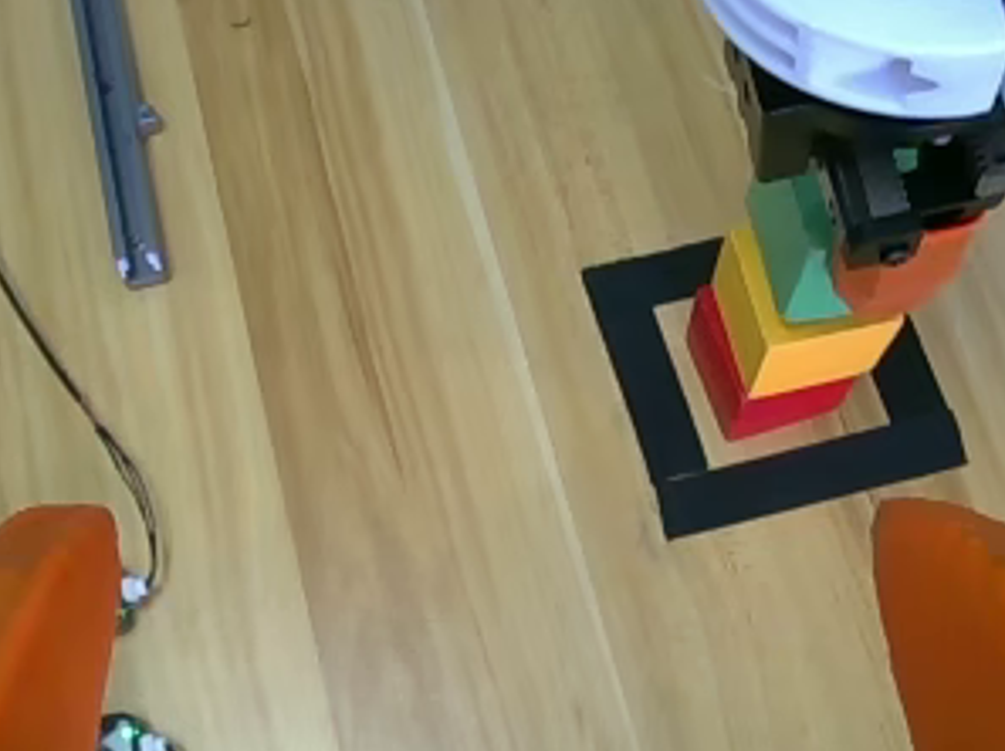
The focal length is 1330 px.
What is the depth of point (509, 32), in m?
0.50
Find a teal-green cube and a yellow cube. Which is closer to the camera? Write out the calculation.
Teal-green cube: at (790, 211), depth ≈ 32.1 cm
Yellow cube: at (779, 353), depth ≈ 37.4 cm
Compare the depths: 32.1 < 37.4
Closer to the camera: teal-green cube
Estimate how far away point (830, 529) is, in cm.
43.0
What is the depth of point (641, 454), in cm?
44.3
